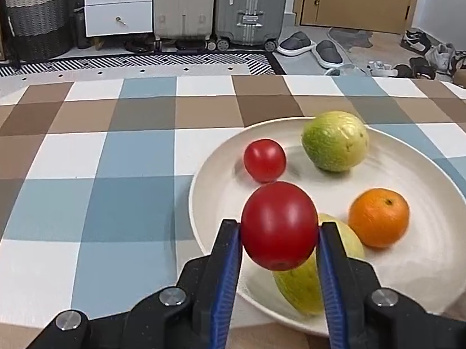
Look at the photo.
**quick check: the yellow-green fruit located at (299, 285) or the orange located at (380, 213) closer to cam?
A. the yellow-green fruit B. the orange**
A

**Calculate the distance from the red tomato located at (280, 226) to the yellow-green fruit located at (299, 285).
A. 1.8 inches B. 10.7 inches C. 3.2 inches D. 5.9 inches**
C

**2 inches of clearance, enough for the red tomato located at (280, 226)?
A. Yes B. No**
A

**In three-dimensional space, how far apart are the cream plate located at (430, 264) and the orange located at (380, 213)?
A. 5.1 inches B. 7.5 inches C. 2.4 inches D. 3.5 inches**
C

**What's nearer the camera in this picture, the red tomato located at (280, 226) or the cream plate?
A. the cream plate B. the red tomato**
B

